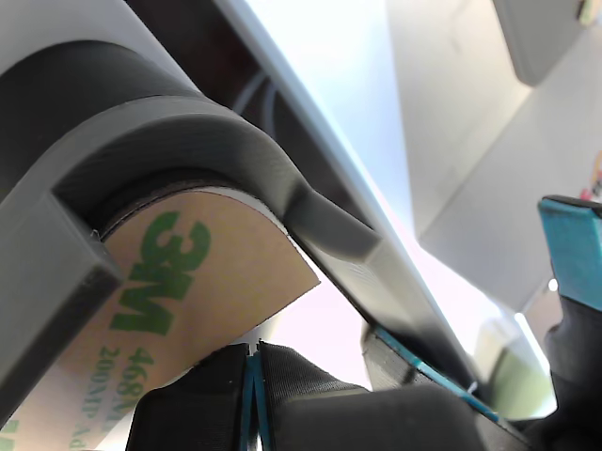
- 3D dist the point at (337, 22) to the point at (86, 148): 16.1 centimeters
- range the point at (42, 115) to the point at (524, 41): 27.4 centimeters
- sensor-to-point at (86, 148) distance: 9.5 centimeters
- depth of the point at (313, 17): 22.6 centimeters
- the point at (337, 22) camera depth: 23.4 centimeters
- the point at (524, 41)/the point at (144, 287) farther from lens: the point at (524, 41)
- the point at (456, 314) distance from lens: 41.7 centimeters
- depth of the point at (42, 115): 10.8 centimeters
